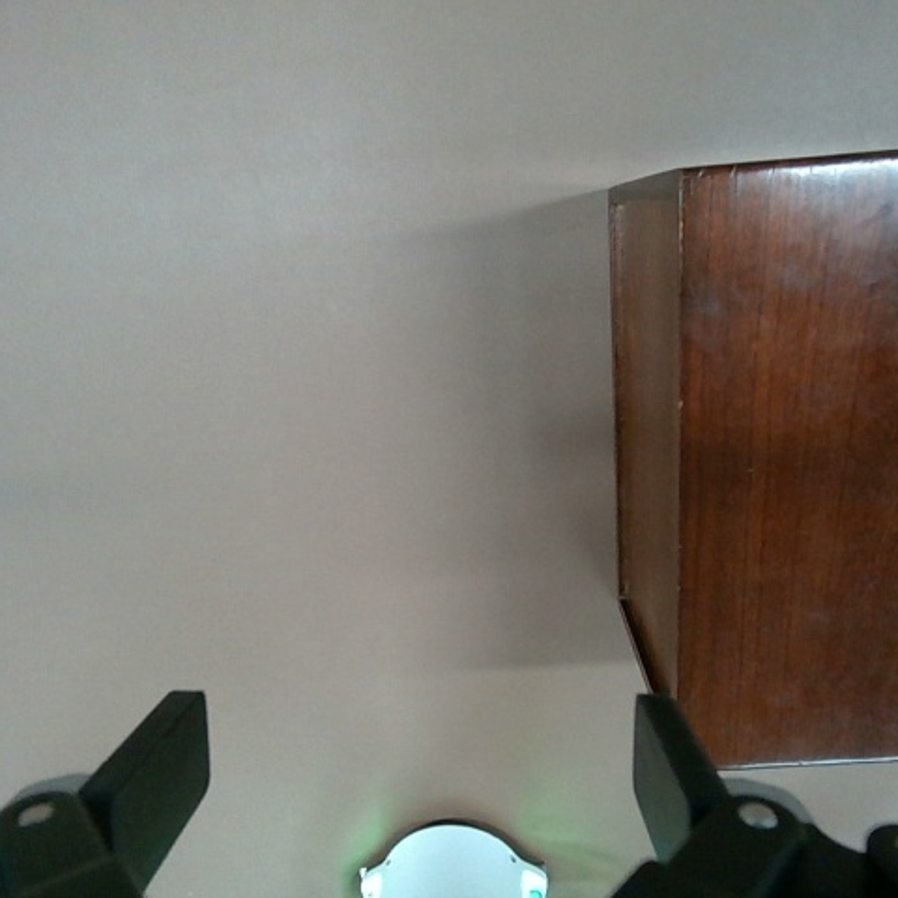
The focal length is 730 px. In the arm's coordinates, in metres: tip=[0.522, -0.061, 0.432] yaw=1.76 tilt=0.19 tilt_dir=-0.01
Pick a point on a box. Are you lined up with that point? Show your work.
Box: at (854, 451)
Spot straight below the gripper: (472, 387)
Error right in the image ≈ 0.205 m
Error up in the image ≈ 0.001 m
Image right, in the arm's axes = (cos(yaw), sin(yaw)) = (cos(1.76), sin(1.76)) = (-0.188, 0.982)
Image up, in the arm's axes = (-sin(yaw), cos(yaw)) = (-0.982, -0.188)
Move = error right · image right + error up · image up = 0.205 · (-0.188, 0.982) + 0.001 · (-0.982, -0.188) = (-0.040, 0.201) m
Goal = tip + move = (0.522, -0.061) + (-0.040, 0.201) = (0.482, 0.140) m
Distance to move = √((-0.040)² + 0.201²) = 0.205 m
Lined up (within 0.02 m)? 0.205 ≥ 0.02, so no
